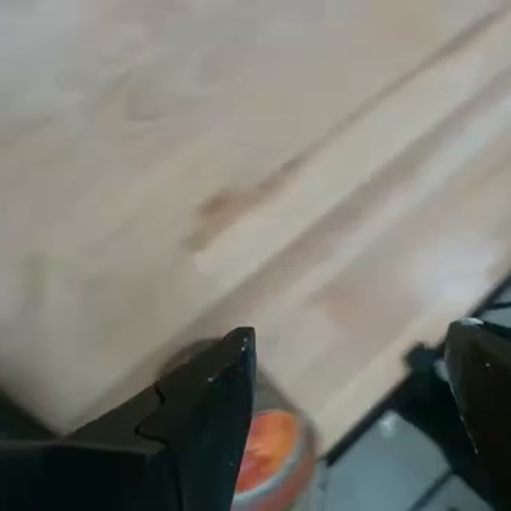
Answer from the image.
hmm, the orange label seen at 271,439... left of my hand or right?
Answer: That's left.
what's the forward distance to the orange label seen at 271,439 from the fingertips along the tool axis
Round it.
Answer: Close to 5in.
